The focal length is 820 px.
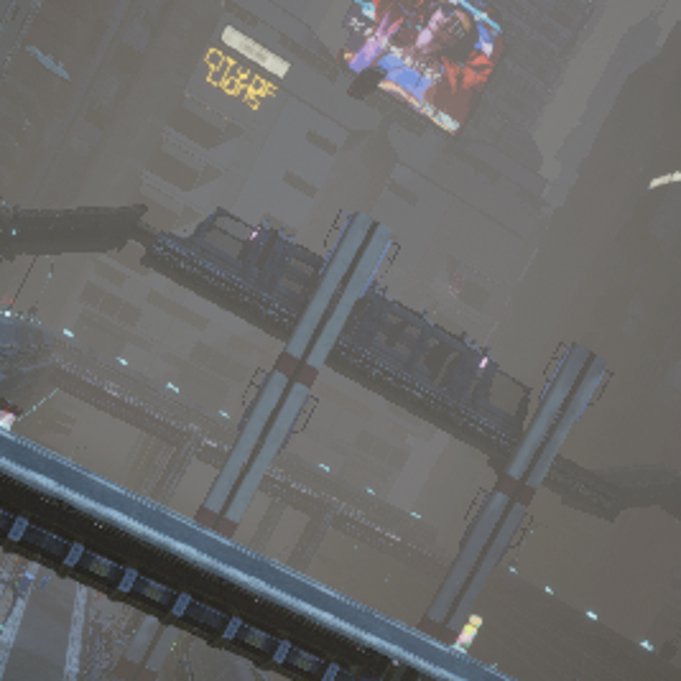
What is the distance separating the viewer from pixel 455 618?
4463cm

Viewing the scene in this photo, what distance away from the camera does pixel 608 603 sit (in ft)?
258

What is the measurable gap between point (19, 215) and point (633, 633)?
68424mm

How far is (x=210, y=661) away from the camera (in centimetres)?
3916

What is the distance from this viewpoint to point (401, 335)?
50444 mm

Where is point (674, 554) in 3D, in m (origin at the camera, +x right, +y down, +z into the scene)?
(31.33, 21.09, 80.09)

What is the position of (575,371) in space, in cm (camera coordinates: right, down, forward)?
(1240, 210, 4656)

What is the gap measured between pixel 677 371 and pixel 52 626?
64.1 meters

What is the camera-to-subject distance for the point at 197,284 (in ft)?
139

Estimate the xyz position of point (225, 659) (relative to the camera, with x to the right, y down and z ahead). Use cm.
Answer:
(-587, 1618, 3881)

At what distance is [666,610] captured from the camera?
70397 mm

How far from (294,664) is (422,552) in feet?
183

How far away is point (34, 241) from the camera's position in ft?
132

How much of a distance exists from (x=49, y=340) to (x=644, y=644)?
44544 millimetres

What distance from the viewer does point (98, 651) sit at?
39.1 metres

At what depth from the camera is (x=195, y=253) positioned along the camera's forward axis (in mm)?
42163
